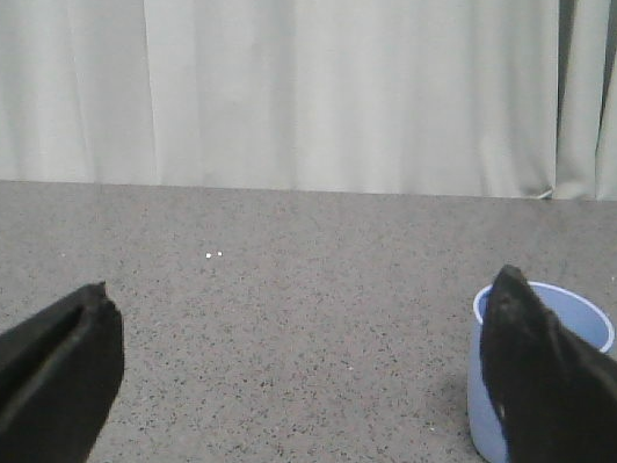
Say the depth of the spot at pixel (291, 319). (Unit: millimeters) About 511 mm.
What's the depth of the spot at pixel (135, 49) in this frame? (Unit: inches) About 26.8 in.
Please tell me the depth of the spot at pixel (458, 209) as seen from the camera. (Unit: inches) About 28.5 in.
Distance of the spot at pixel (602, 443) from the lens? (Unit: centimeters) About 7.4 cm.
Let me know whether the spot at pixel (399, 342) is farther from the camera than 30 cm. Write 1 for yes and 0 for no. 1
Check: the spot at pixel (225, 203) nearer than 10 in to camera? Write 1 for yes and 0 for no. 0
